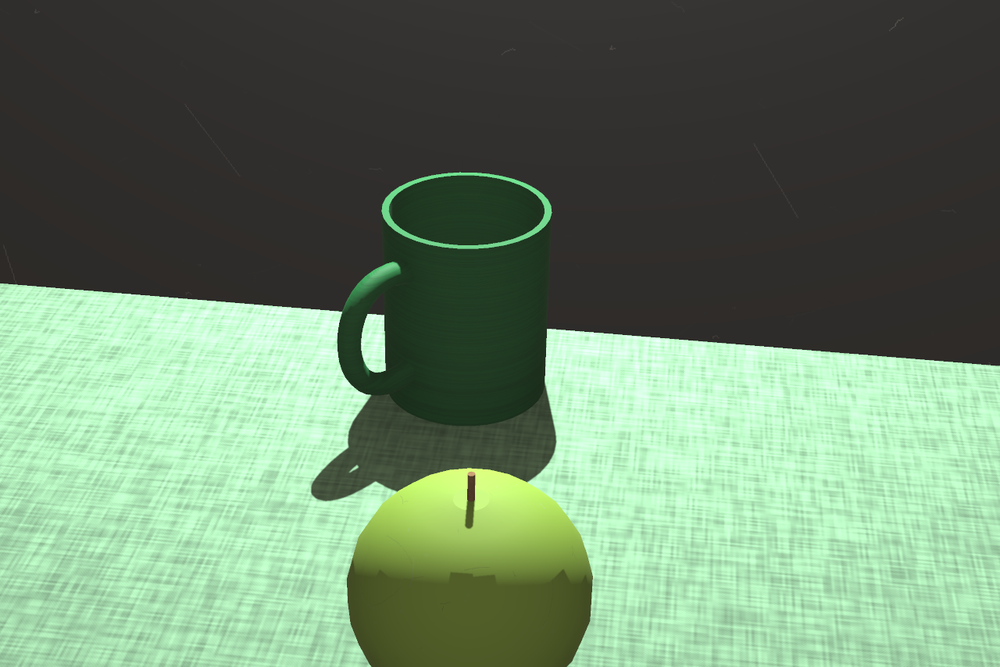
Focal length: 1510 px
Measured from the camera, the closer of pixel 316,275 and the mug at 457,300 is the mug at 457,300.
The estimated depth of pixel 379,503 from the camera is 61 centimetres.
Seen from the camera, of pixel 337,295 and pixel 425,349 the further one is pixel 337,295.
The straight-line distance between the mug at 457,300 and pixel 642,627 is 16 centimetres.
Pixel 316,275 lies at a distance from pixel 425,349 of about 28 centimetres.
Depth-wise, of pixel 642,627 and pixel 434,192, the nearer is pixel 642,627.
